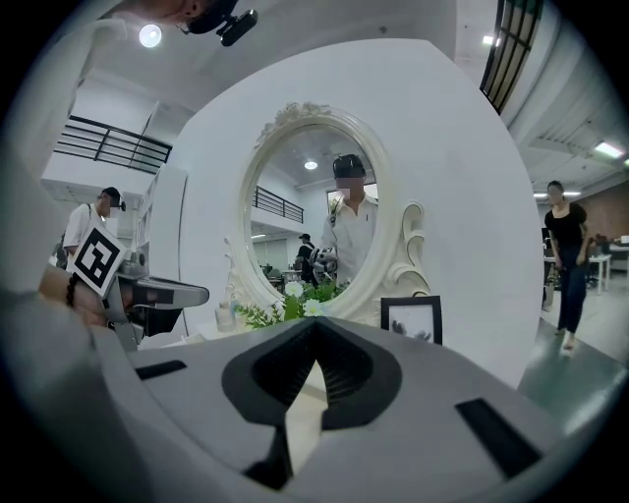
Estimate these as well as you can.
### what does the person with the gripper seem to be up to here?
working at a dressing table

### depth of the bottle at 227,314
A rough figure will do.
approx. 422mm

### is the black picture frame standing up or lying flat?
the frame is standing upright.

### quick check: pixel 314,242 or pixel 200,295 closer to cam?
pixel 200,295

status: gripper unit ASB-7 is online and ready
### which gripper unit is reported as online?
the gripper unit online is ASB-7.

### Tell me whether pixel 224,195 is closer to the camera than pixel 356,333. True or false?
false

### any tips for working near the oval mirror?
go slowly and don't bump the glass

